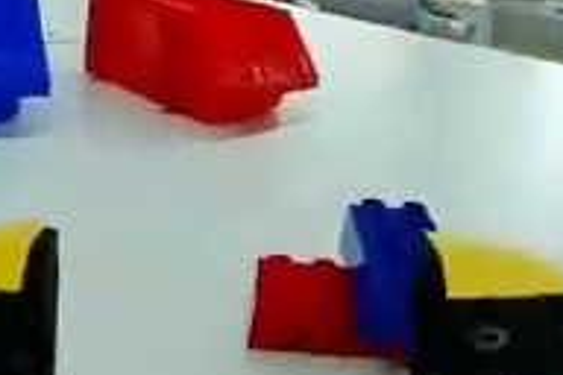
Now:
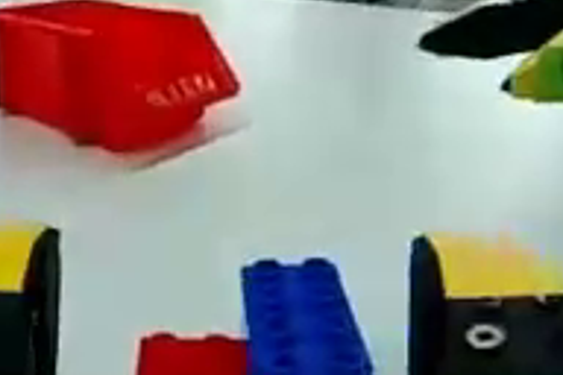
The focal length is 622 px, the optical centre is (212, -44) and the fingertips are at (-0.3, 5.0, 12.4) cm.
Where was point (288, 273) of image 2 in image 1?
[389, 212]
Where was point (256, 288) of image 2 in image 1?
[365, 220]
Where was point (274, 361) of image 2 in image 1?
[381, 284]
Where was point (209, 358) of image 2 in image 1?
[317, 280]
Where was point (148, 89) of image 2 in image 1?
[235, 69]
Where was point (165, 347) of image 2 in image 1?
[280, 266]
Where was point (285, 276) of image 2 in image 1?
[387, 214]
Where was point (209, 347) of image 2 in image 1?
[317, 270]
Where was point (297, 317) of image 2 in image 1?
[398, 249]
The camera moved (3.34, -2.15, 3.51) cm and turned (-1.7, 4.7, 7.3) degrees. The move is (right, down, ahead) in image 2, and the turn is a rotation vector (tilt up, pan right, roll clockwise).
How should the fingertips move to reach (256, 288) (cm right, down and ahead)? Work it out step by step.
Same point in image 1: (365, 220)
Lens distortion: too large to triangulate
Depth by eye: about 17.1 cm
Right of the camera: about 1.3 cm
Down from the camera: about 10.2 cm
Offset = (right, down, depth) - fingertips = (1.3, 10.2, 17.1) - (-0.3, 5.0, 12.4) = (1.6, 5.2, 4.7) cm
Would closing now pinch that exact spot? no
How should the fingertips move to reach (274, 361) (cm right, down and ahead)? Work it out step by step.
Same point in image 1: (381, 284)
Lens distortion: too large to triangulate
Depth by eye: about 13.5 cm
Right of the camera: about 1.6 cm
Down from the camera: about 10.5 cm
Offset = (right, down, depth) - fingertips = (1.6, 10.5, 13.5) - (-0.3, 5.0, 12.4) = (1.9, 5.5, 1.1) cm
Would closing now pinch that exact spot? no
